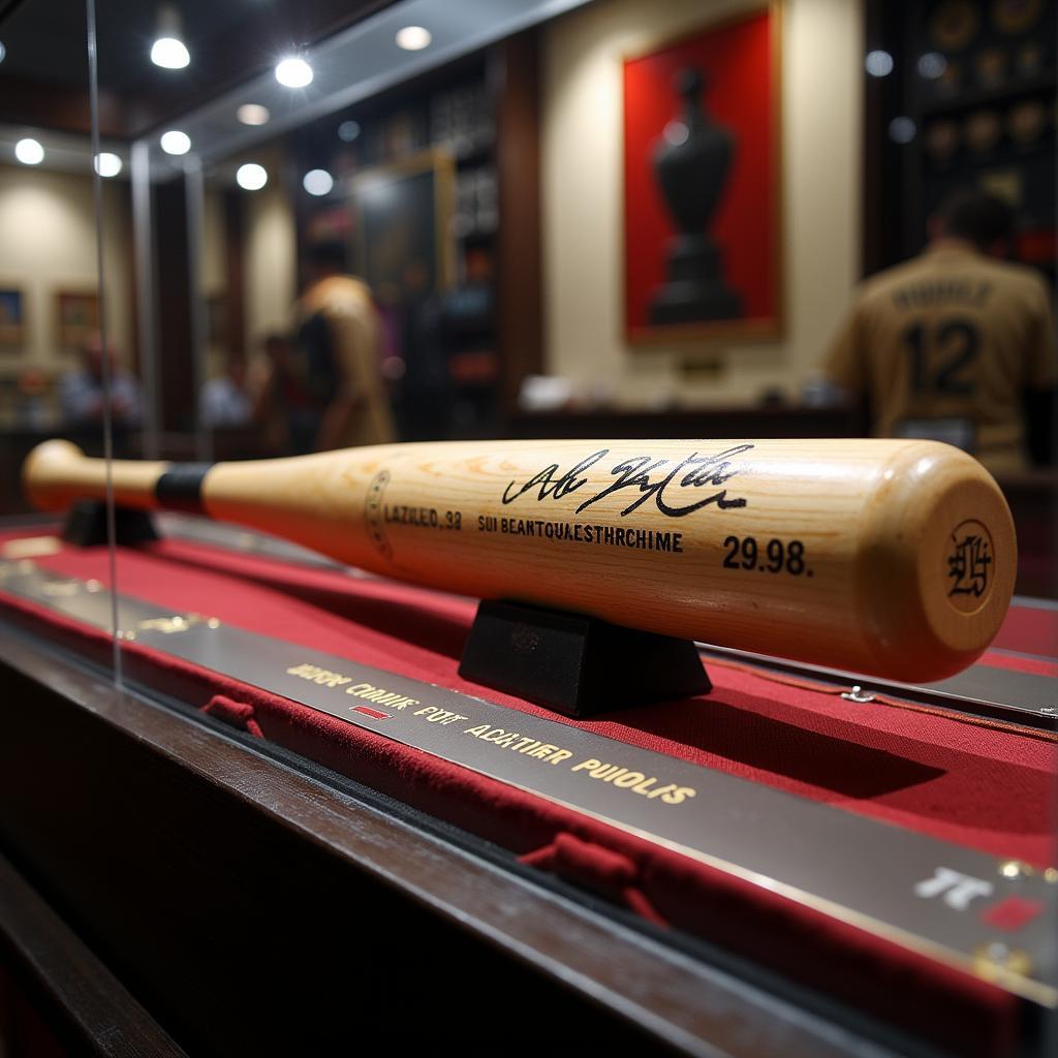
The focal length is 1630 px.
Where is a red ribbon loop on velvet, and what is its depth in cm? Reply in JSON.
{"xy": [595, 871], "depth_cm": 50.9}
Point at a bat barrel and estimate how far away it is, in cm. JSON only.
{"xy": [647, 536], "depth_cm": 59.9}
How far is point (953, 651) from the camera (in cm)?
54.2
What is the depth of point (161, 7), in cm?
87.0
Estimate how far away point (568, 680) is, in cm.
63.7
